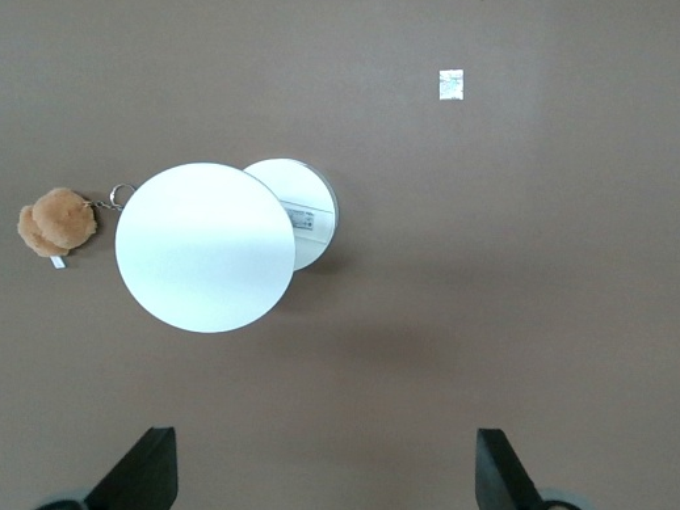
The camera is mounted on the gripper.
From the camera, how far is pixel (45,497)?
65 centimeters
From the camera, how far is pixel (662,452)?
57 centimeters
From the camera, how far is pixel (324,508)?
62 centimeters
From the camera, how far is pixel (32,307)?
60 centimeters
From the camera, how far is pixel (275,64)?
52 centimeters
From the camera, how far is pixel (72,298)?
59 centimeters
